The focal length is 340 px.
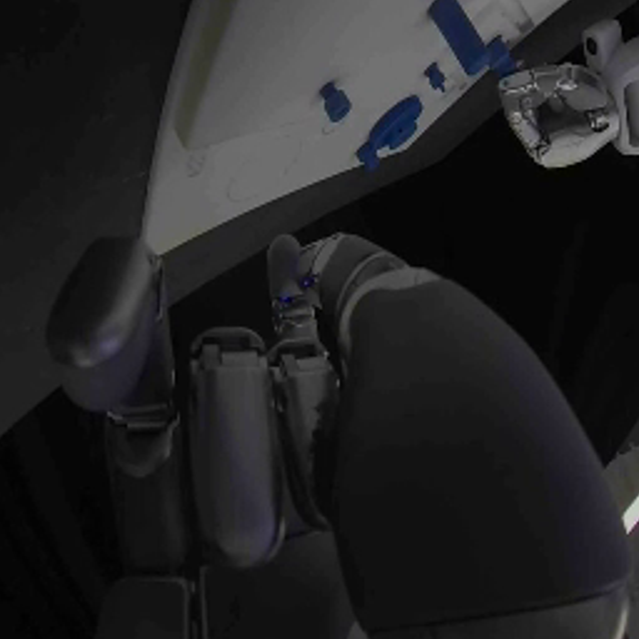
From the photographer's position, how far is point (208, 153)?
0.156 metres

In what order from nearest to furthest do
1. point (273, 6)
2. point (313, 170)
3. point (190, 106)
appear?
point (273, 6)
point (190, 106)
point (313, 170)

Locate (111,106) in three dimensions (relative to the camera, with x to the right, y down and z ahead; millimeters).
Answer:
(-74, -58, 98)

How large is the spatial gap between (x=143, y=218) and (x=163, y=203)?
0.014 meters

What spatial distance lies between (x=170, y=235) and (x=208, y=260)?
103 mm

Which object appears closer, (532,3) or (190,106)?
(190,106)

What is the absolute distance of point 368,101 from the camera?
21.1 centimetres

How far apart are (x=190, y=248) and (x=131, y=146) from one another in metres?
0.131

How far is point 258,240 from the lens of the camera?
360 mm

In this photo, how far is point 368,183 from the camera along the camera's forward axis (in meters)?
0.479

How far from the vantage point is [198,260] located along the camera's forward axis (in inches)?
11.09

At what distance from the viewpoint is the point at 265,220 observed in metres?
0.326

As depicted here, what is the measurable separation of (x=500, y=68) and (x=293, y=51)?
24.1cm

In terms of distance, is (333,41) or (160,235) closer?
(333,41)

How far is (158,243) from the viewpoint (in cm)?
19.5

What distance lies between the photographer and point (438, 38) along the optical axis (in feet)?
0.586

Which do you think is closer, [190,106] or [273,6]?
[273,6]

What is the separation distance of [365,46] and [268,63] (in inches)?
2.24

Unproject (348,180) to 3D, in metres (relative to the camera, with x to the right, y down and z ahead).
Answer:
(0.033, -0.137, 0.402)

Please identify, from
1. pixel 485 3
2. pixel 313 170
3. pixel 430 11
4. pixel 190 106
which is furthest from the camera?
pixel 313 170

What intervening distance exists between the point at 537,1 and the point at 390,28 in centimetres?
19.7

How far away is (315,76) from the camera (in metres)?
0.134

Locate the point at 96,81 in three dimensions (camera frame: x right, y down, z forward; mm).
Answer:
(-72, -59, 85)
